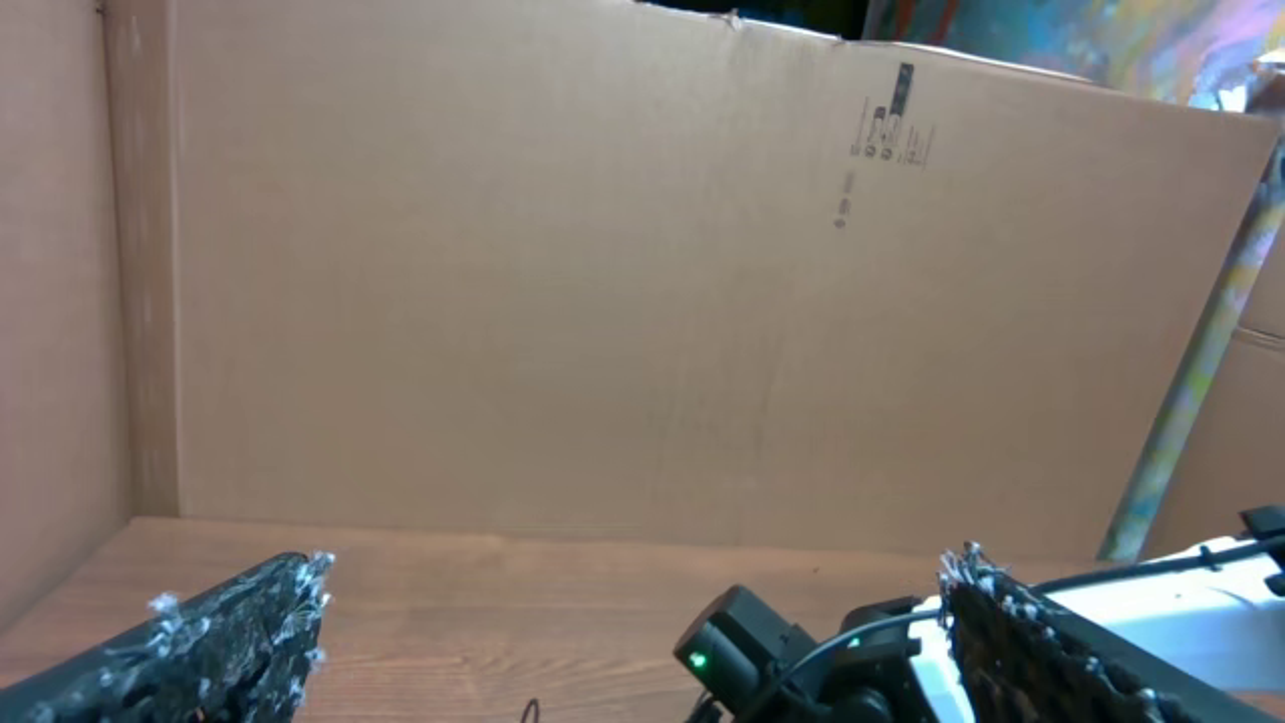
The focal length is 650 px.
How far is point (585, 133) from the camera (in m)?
0.83
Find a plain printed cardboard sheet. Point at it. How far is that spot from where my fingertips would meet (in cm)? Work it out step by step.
Where the fingertips would meet: at (638, 593), depth ≈ 9.5 cm
Plain printed cardboard sheet: at (649, 272), depth ≈ 89.4 cm
Ahead = object depth - fingertip depth = 89.4 - 9.5 = 79.9 cm
Right of the fingertips ≈ 0.7 cm
Down from the fingertips ≈ -15.7 cm
Total distance = √(ahead² + right² + down²) = √(79.9² + 0.7² + (-15.7)²) = 81.4 cm
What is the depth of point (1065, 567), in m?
1.11
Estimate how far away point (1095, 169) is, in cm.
92.7
